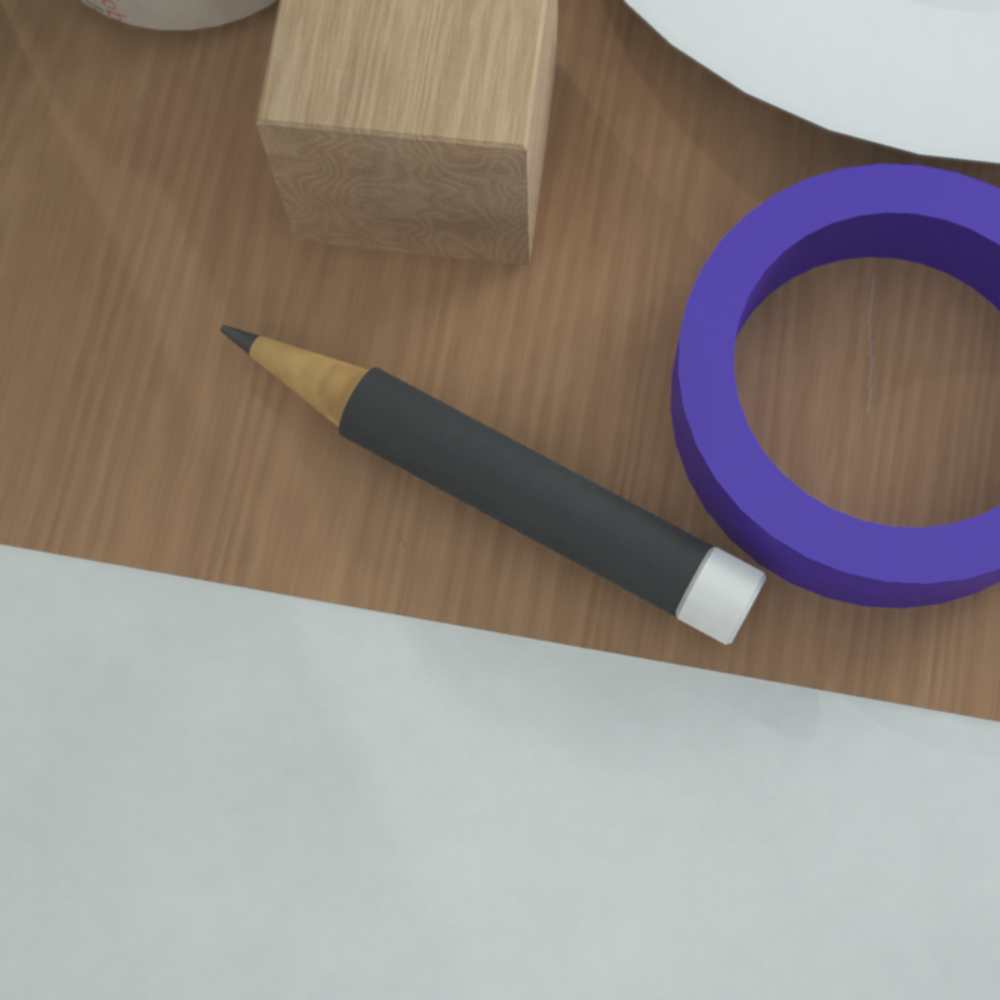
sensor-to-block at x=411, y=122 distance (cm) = 34.1
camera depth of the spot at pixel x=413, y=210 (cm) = 37.3
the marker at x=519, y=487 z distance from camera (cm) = 35.9
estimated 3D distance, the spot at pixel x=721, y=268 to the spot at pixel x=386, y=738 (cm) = 13.2
